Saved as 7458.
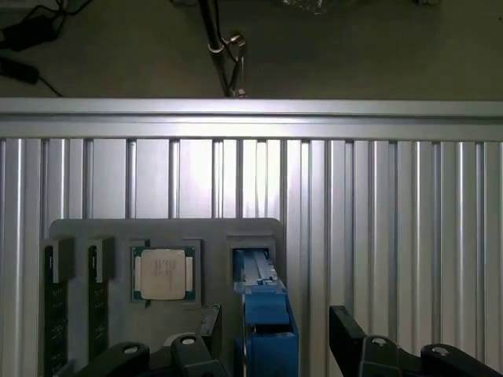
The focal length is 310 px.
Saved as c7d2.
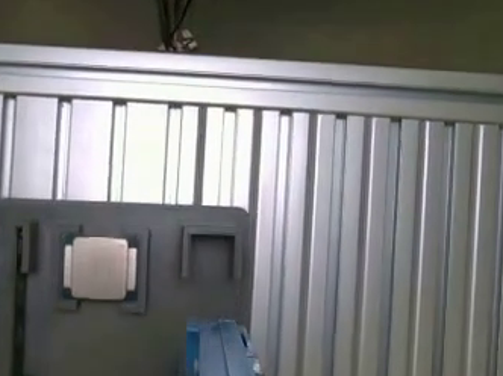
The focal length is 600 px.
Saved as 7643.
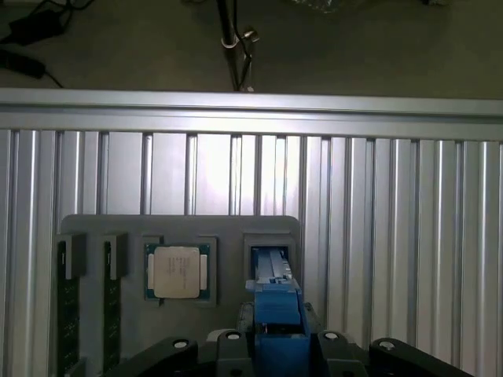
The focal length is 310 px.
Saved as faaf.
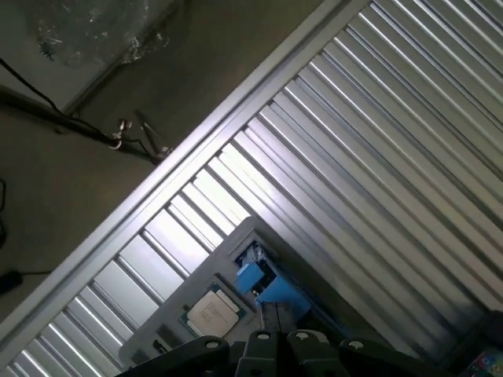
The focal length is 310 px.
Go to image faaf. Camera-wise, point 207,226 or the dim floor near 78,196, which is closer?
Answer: point 207,226
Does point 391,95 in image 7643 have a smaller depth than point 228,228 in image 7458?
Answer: no
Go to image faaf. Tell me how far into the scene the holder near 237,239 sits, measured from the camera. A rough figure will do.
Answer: 33 centimeters
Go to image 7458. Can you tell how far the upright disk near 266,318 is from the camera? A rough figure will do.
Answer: 11 centimeters
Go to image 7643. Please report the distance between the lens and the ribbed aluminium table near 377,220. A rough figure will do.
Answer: 27 centimeters
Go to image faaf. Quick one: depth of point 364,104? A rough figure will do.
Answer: 34 centimeters
